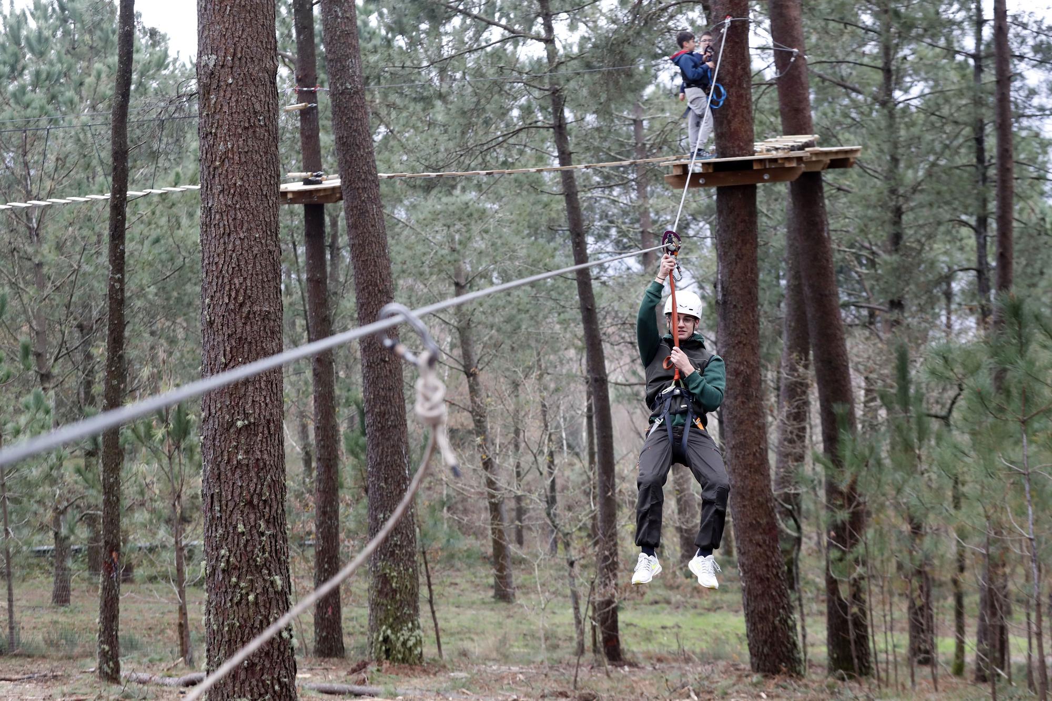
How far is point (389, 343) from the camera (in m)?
3.770
